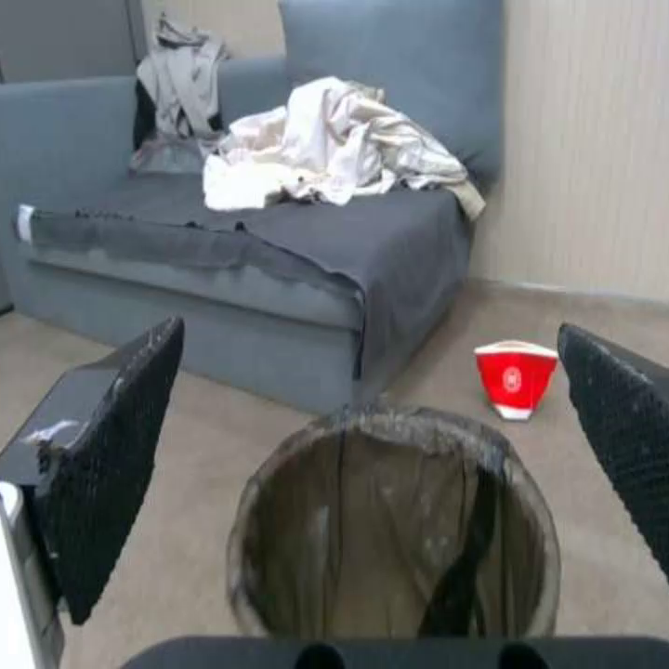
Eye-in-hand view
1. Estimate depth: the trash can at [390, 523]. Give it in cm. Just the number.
47.1
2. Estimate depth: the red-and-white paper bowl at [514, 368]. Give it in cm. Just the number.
87.3
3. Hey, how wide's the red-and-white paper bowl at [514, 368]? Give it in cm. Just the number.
12.2
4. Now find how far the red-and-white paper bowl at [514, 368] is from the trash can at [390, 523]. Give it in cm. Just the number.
51.0
